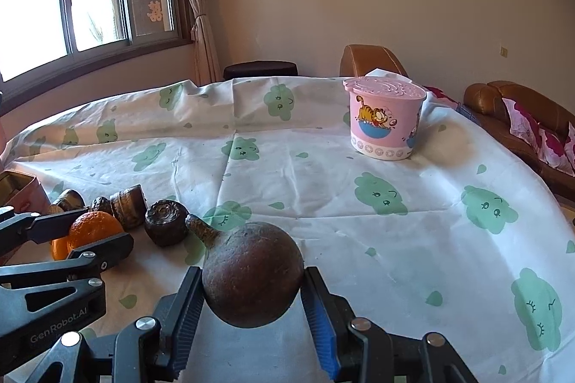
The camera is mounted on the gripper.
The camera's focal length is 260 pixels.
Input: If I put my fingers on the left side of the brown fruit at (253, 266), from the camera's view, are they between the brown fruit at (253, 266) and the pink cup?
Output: no
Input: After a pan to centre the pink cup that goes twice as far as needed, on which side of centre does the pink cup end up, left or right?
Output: left
